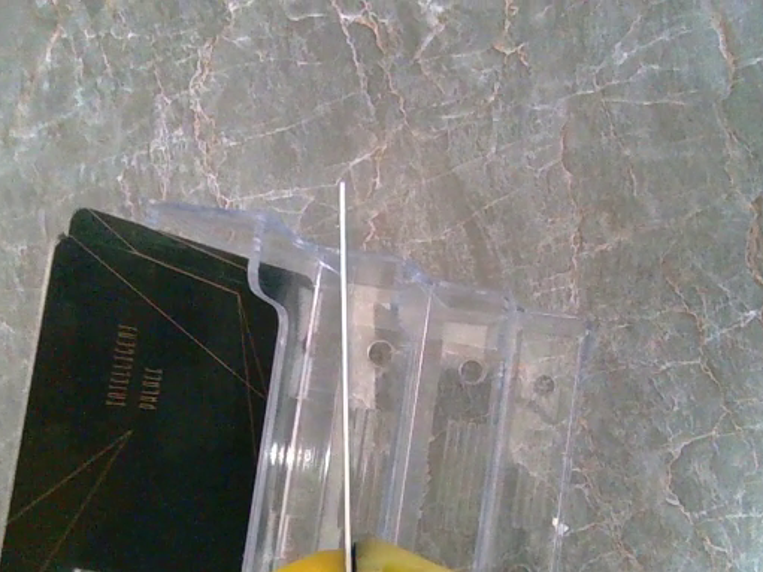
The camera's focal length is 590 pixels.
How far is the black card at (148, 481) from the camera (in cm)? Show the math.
Physical span ≈ 4.6 cm
Edge pixels: (19, 459), (250, 499)
Span in pixels = √((250 − 19)² + (499 − 459)²) = 234 px
Depth = focal length × physical span / span in pixels = 590 × 4.6 / 234 = 11.6 cm
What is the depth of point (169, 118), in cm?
22.0
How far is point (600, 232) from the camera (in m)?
0.19
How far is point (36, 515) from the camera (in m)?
0.10
